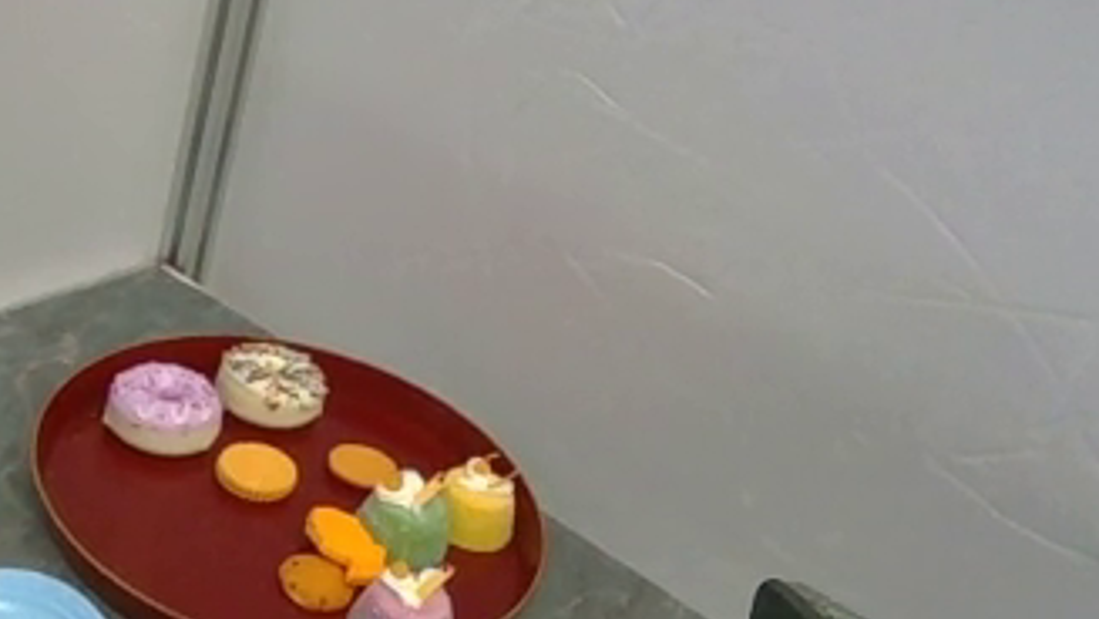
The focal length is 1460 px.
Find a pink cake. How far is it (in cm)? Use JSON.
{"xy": [166, 405], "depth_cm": 85.9}
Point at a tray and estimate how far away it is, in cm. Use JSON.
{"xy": [176, 553], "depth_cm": 79.4}
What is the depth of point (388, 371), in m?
0.955
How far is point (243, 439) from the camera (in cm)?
89.8
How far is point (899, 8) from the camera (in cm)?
73.9
